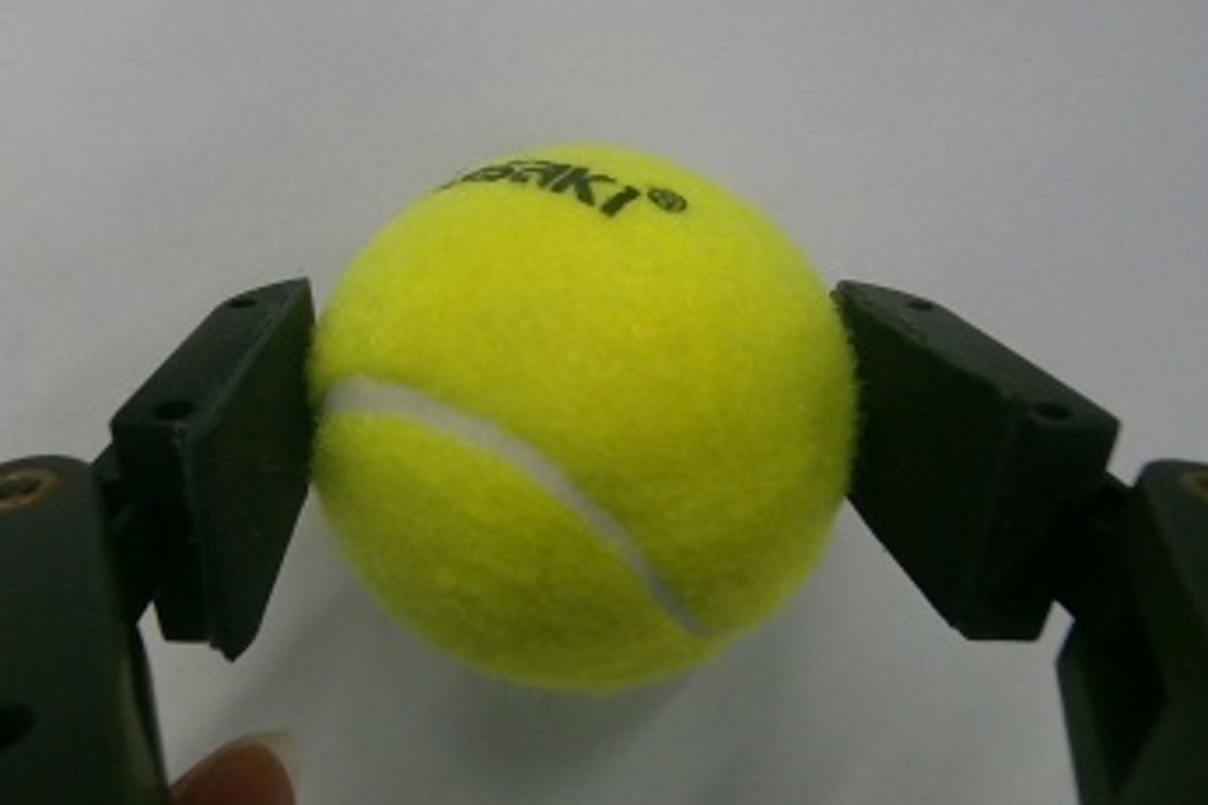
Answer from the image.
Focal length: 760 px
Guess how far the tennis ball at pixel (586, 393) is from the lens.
I'd estimate 0.075 m.
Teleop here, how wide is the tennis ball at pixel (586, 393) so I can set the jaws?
I'd put it at 0.064 m.
